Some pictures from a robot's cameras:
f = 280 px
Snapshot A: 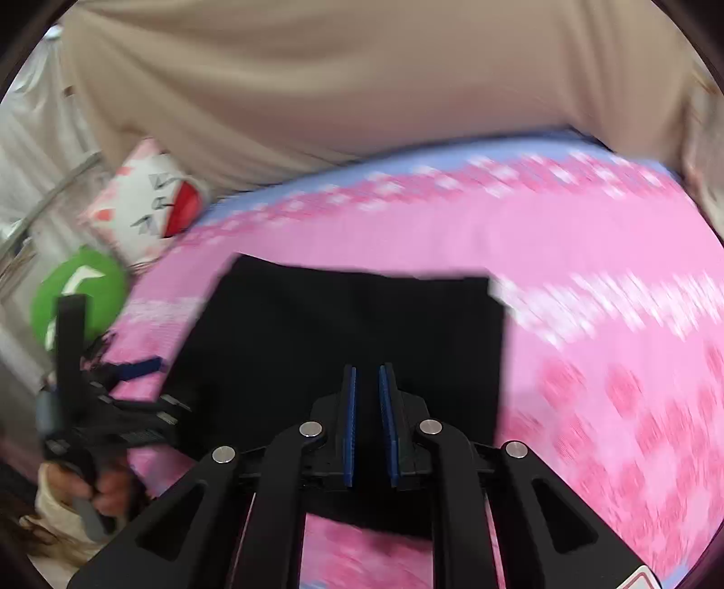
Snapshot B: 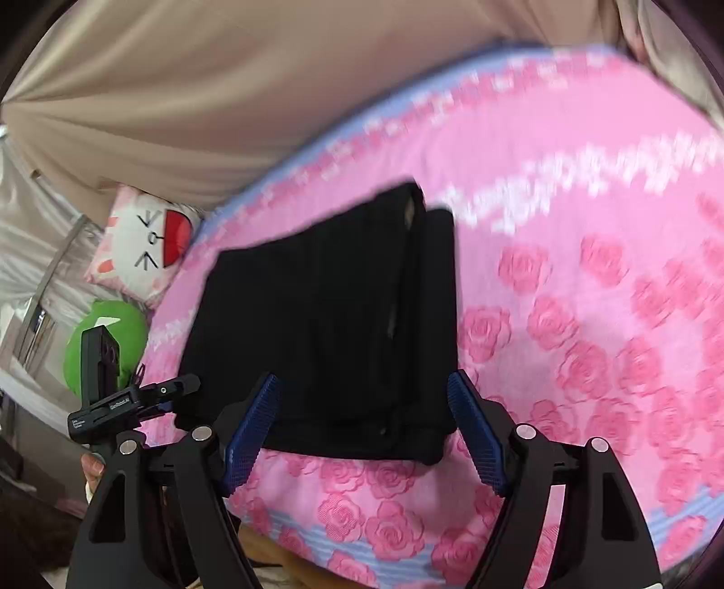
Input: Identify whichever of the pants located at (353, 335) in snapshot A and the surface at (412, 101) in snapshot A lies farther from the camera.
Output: The more distant is the surface at (412, 101) in snapshot A.
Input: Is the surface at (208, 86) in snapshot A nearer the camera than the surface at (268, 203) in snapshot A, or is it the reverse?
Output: The surface at (208, 86) in snapshot A is nearer the lens.
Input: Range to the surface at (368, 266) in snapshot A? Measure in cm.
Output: It's about 32.2 cm away.
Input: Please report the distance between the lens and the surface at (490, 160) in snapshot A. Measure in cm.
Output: 40.6 cm.
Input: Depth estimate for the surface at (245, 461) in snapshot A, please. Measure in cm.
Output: It's about 6.4 cm away.
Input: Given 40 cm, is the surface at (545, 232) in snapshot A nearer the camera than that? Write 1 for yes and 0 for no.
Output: 1
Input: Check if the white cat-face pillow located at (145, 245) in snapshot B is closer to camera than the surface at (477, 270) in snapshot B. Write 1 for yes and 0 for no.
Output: 0
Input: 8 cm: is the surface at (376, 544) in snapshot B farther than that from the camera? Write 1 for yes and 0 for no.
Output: 1
